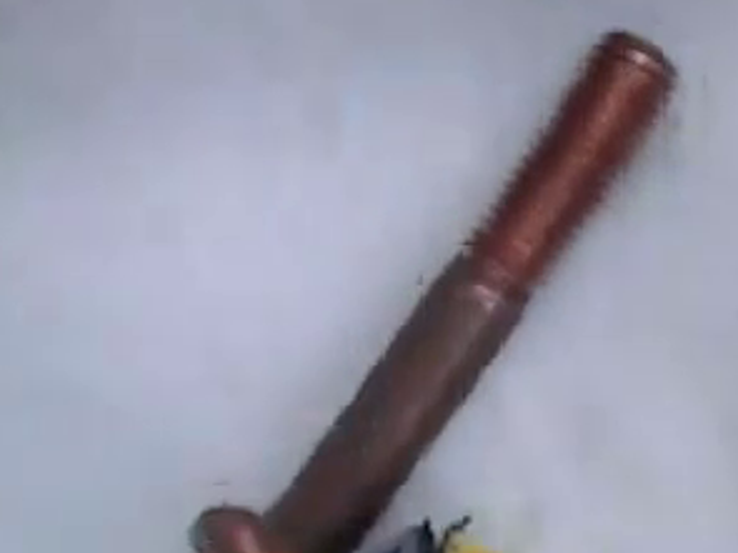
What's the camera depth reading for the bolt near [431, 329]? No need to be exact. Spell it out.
fourteen centimetres
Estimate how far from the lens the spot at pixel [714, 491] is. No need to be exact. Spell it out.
fourteen centimetres
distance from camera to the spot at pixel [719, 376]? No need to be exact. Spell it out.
fourteen centimetres
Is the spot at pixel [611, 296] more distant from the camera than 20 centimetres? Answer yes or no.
no
